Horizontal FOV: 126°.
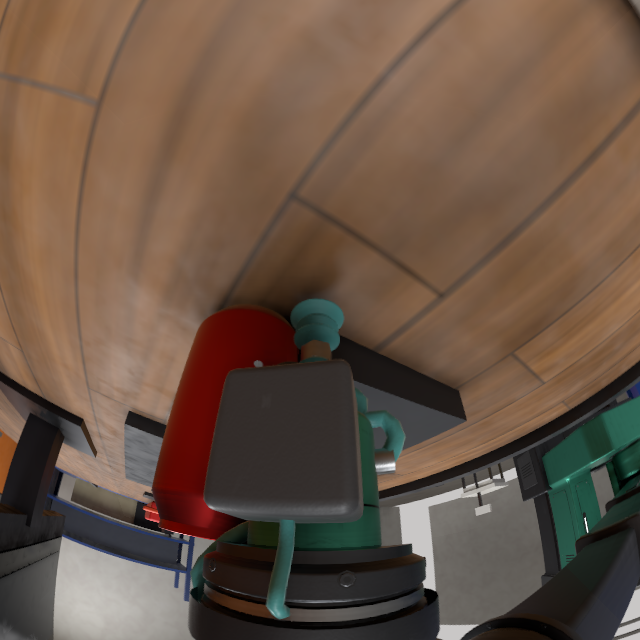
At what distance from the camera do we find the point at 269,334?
0.141 m

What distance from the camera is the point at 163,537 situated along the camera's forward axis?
2.591 m

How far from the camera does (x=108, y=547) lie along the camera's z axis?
228.3 cm

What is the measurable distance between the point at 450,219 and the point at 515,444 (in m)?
0.424

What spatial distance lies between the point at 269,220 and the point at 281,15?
8.8 cm

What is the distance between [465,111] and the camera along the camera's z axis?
83 millimetres

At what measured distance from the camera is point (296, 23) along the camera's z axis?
63 mm

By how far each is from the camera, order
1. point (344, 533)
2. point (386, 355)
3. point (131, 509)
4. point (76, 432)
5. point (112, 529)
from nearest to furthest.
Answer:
point (344, 533)
point (386, 355)
point (76, 432)
point (112, 529)
point (131, 509)

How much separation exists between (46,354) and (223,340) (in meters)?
0.255

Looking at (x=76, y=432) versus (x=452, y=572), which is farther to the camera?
(x=452, y=572)

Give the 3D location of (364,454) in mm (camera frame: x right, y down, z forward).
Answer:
(13, 39, 77)

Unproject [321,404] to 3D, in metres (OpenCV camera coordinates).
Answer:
(0.000, 0.018, 0.059)

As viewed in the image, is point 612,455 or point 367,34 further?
point 612,455

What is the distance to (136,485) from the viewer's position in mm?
806

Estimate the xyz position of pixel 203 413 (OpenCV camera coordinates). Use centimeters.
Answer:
(-4.6, 3.7, 10.5)

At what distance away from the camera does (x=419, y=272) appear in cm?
14.3

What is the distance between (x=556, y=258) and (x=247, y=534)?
7.90 inches

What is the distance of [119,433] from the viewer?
0.351 meters

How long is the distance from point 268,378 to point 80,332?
0.708 feet

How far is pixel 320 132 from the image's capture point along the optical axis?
0.095 m

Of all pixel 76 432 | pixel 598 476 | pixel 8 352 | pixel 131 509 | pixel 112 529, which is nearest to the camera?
pixel 8 352

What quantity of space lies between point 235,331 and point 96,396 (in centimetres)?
27.0

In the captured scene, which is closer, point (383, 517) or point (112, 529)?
point (112, 529)
